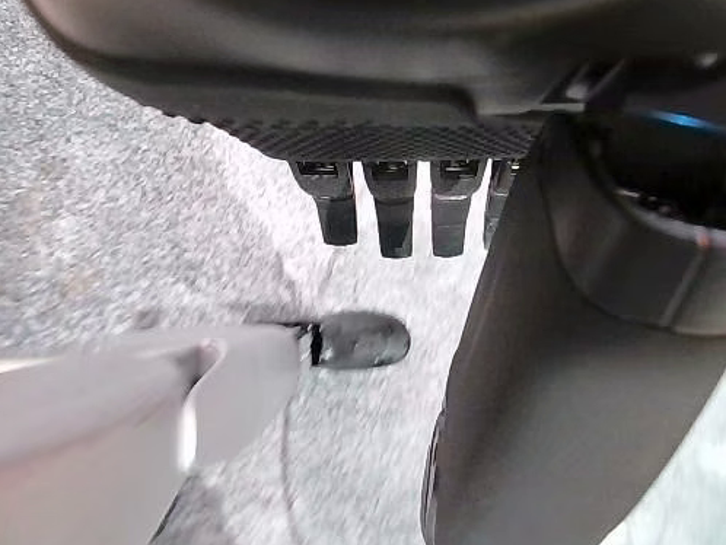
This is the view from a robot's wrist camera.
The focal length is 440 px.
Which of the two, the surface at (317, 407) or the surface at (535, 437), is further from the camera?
the surface at (317, 407)
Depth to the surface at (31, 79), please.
around 0.553 m
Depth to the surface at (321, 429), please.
around 0.512 m
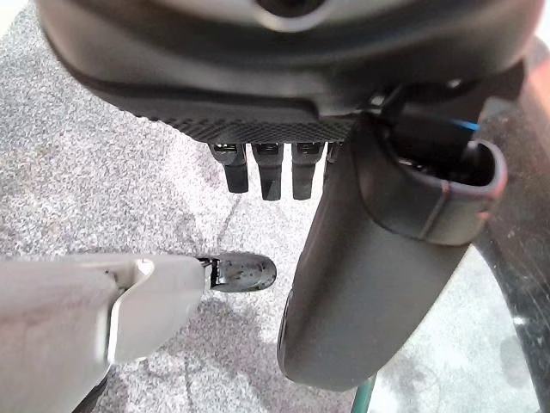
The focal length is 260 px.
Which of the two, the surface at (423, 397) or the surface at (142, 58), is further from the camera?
the surface at (423, 397)
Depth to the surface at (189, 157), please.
around 0.489 m
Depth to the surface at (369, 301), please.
around 0.063 m
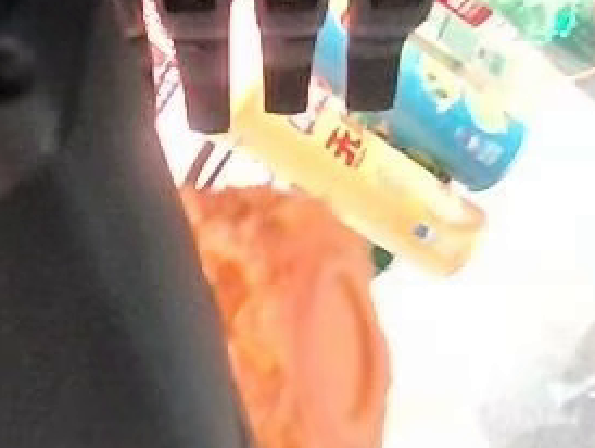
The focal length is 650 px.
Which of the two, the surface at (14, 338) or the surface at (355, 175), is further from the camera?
the surface at (355, 175)
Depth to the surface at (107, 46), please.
around 0.060 m
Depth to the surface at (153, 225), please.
around 0.068 m
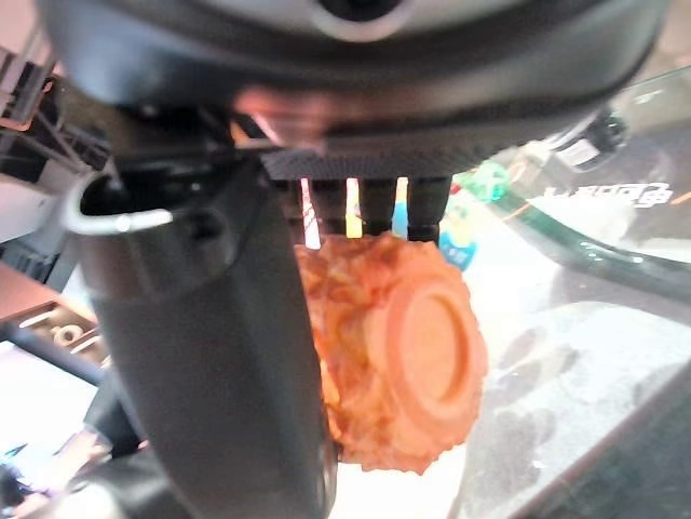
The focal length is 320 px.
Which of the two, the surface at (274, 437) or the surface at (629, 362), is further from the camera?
the surface at (629, 362)
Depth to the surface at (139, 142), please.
around 0.048 m
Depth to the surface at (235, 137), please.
around 0.052 m
